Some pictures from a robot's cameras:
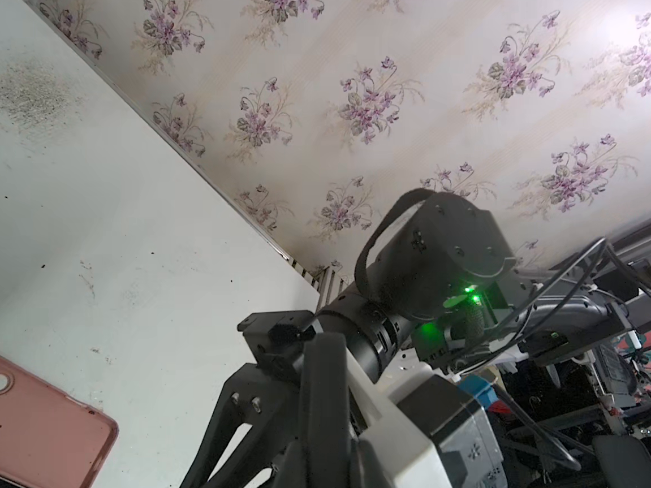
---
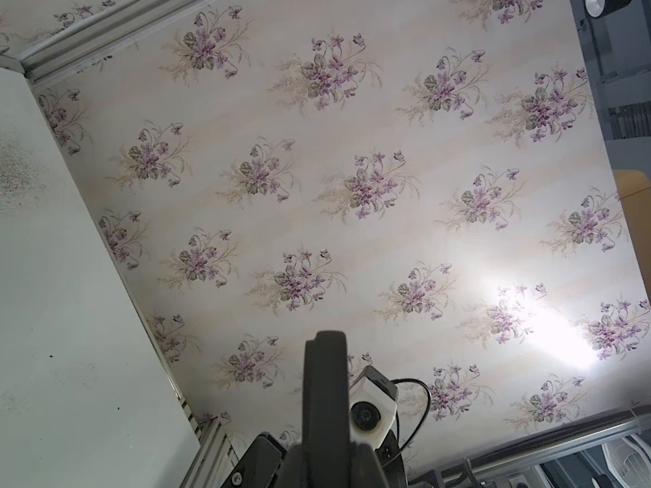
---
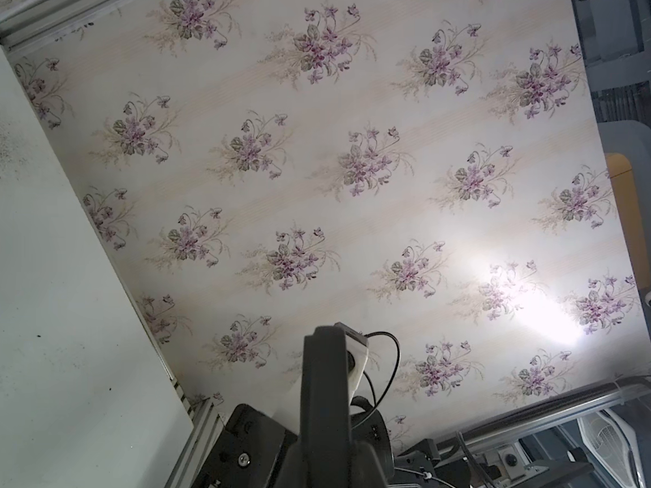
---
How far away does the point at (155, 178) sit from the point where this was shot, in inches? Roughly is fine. Maybe 29 inches.
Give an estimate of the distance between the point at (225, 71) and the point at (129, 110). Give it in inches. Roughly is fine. Around 8 inches.
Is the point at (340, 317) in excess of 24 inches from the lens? yes
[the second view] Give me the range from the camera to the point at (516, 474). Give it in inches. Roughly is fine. 32 inches, roughly.
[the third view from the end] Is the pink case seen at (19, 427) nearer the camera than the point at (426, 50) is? yes
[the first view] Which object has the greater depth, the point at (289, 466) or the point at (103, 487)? It's the point at (103, 487).
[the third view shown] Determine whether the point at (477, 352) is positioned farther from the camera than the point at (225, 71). yes
